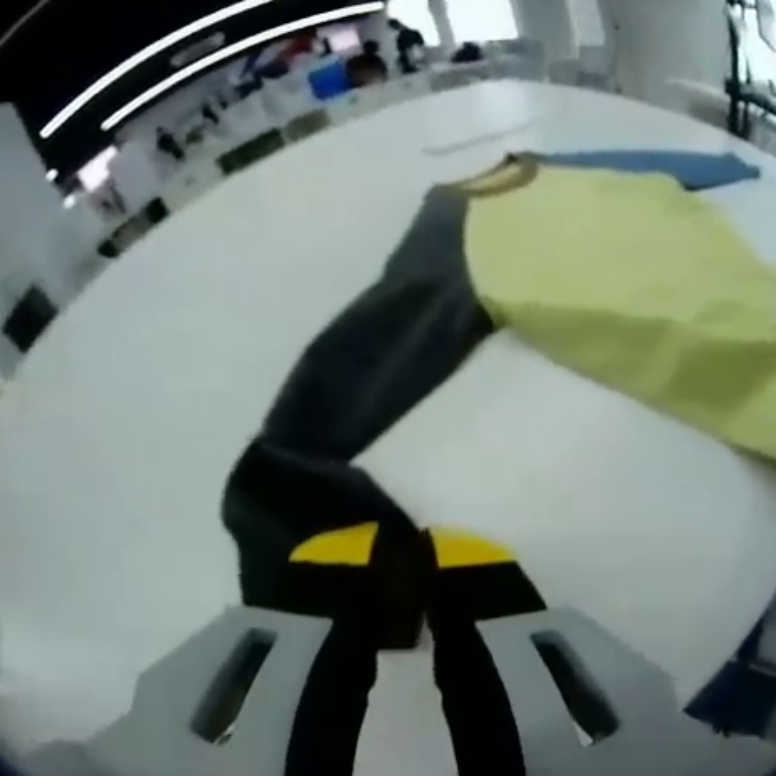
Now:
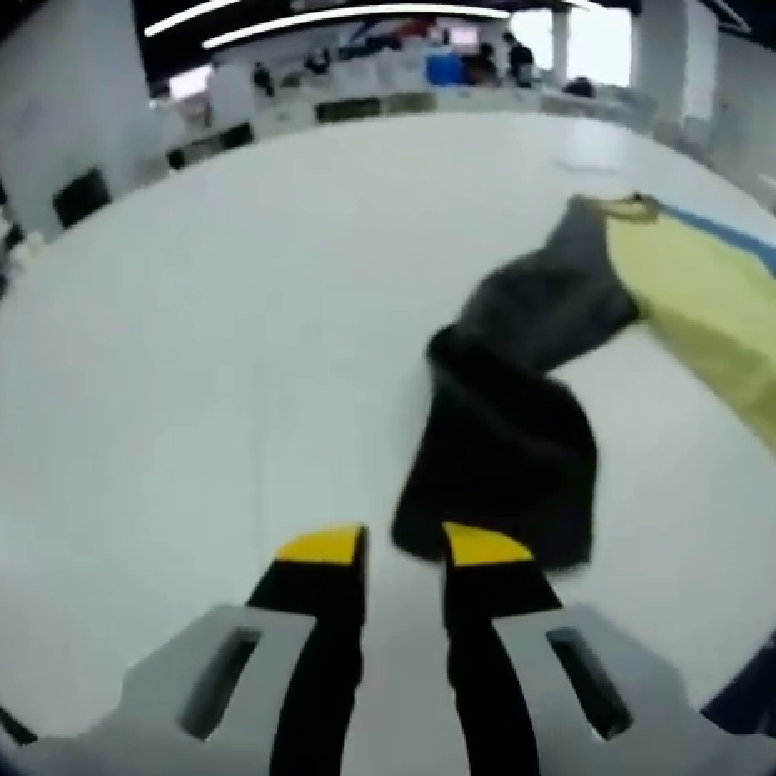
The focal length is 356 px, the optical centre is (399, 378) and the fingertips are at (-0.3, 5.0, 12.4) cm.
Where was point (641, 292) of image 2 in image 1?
[492, 293]
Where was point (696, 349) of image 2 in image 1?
[574, 341]
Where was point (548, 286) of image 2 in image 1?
[394, 316]
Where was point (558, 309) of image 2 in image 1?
[399, 346]
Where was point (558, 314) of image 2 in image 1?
[395, 355]
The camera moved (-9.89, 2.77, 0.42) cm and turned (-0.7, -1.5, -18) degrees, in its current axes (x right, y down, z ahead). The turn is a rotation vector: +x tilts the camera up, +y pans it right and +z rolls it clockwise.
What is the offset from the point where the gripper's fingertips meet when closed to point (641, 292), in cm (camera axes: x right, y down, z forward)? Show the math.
Match in image 1: (492, 293)
Lens distortion: too large to triangulate
Depth by eye ≈ 21.5 cm
Right of the camera ≈ 18.1 cm
Down from the camera ≈ -6.3 cm
Offset = (right, down, depth) - fingertips = (18.1, -6.3, 21.5) - (-0.3, 5.0, 12.4) = (18.4, -11.3, 9.1) cm
Would the fingertips close on that exact spot? no
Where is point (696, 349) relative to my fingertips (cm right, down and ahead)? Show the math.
Match in image 1: (574, 341)
Lens distortion: too large to triangulate
Depth by eye ≈ 18.3 cm
Right of the camera ≈ 20.7 cm
Down from the camera ≈ -2.0 cm
Offset = (right, down, depth) - fingertips = (20.7, -2.0, 18.3) - (-0.3, 5.0, 12.4) = (21.0, -7.0, 5.9) cm
Would the fingertips close on that exact spot? no
